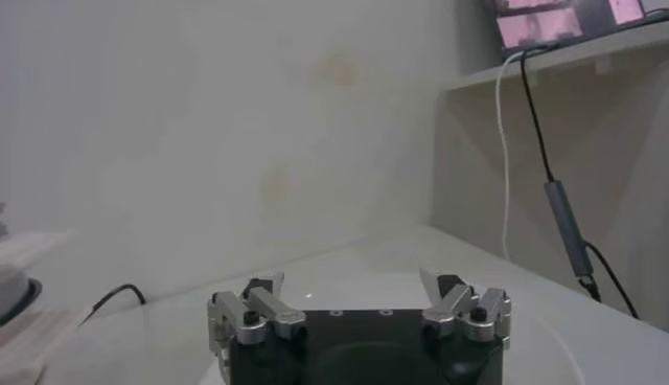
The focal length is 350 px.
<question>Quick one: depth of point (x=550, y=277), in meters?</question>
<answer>0.742 m</answer>
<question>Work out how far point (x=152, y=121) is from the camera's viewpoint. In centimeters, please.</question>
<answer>50.8 cm</answer>
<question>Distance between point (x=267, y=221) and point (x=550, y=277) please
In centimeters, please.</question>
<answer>61.3 cm</answer>
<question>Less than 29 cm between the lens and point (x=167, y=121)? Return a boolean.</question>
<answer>false</answer>
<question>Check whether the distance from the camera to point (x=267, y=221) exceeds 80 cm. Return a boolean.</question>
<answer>false</answer>
